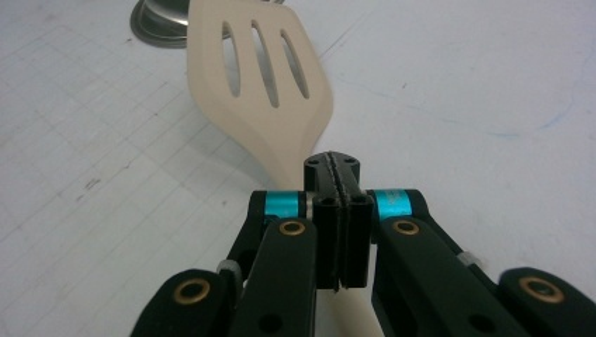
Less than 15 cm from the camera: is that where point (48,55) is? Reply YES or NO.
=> NO
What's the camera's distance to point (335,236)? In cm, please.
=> 7.5 cm
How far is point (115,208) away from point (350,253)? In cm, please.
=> 13.7 cm
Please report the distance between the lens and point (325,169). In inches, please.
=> 3.3 in
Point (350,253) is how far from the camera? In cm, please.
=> 7.5 cm
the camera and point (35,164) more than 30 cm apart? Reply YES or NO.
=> NO
